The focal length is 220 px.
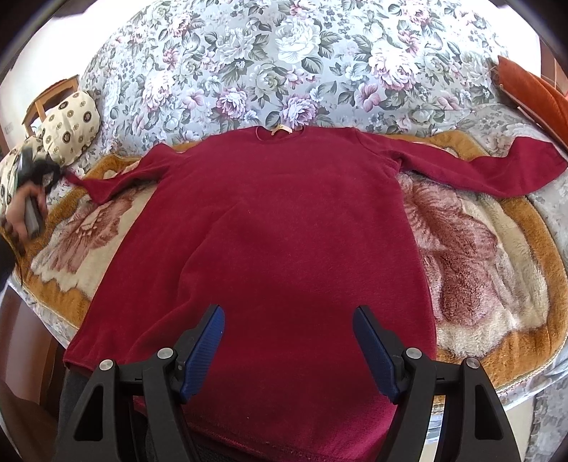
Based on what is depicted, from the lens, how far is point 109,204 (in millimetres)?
344

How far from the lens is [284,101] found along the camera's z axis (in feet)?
1.412

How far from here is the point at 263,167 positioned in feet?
1.026

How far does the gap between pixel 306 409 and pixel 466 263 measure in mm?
192

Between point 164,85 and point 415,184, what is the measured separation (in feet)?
2.087

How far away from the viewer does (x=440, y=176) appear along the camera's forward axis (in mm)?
244

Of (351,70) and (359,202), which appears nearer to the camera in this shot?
(359,202)

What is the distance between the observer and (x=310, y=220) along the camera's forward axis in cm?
22.0

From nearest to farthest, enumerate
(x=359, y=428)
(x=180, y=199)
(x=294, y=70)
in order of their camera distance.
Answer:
(x=359, y=428)
(x=180, y=199)
(x=294, y=70)

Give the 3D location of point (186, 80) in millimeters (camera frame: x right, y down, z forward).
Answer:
(-250, -399, 440)

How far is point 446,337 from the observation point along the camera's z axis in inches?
4.93

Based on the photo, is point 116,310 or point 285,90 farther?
point 285,90

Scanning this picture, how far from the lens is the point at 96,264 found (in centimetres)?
22.9

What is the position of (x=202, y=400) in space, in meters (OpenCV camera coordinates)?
(-0.054, 0.108, 0.105)

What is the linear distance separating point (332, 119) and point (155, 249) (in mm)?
424

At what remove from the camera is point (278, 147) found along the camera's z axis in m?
0.371

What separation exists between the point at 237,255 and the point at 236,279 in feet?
0.078

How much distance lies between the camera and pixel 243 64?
40.7cm

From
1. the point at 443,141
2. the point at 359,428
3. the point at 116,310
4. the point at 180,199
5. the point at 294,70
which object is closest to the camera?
the point at 359,428

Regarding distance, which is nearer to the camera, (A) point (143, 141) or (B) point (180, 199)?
(B) point (180, 199)

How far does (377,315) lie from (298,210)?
132mm

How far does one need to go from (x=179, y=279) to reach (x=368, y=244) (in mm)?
169

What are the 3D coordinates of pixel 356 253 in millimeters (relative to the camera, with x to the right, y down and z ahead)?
(64, 19, 185)
